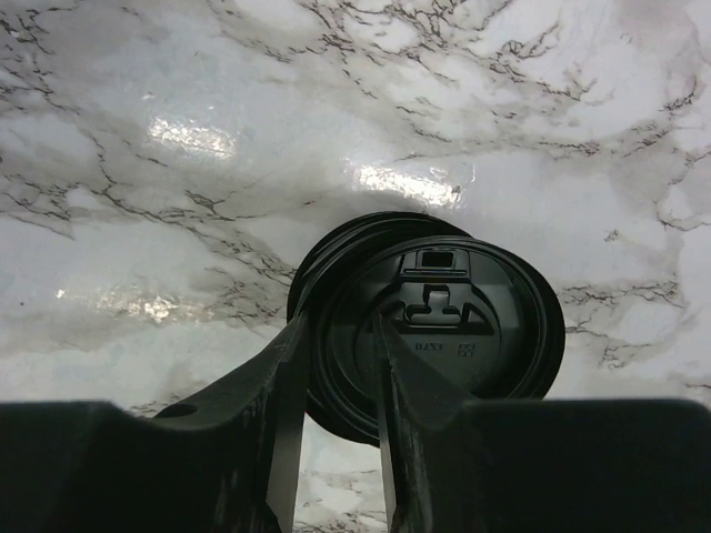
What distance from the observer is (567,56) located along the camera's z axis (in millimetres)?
200

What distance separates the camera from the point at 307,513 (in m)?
0.258

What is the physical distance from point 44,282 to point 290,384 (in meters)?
0.167

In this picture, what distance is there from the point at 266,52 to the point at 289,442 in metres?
0.160

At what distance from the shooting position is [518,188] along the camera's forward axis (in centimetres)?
21.5

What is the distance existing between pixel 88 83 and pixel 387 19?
0.131 m

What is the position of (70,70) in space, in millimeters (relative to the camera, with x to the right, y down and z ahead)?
(-121, -83, 181)

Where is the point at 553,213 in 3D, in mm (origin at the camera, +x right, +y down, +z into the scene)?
(99, -28, 221)

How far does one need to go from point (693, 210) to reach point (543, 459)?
0.855ft

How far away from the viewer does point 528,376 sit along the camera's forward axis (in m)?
0.183

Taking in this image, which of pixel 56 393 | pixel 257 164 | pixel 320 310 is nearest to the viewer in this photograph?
pixel 320 310

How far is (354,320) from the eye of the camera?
0.589ft

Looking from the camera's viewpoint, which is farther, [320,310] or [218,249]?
[218,249]

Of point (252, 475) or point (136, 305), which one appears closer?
point (252, 475)

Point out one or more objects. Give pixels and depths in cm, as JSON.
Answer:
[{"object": "top black lid", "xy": [467, 334], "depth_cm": 18.2}]

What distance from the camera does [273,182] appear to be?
202 millimetres

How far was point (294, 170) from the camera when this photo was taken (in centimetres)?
20.2

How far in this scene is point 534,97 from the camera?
8.02 inches
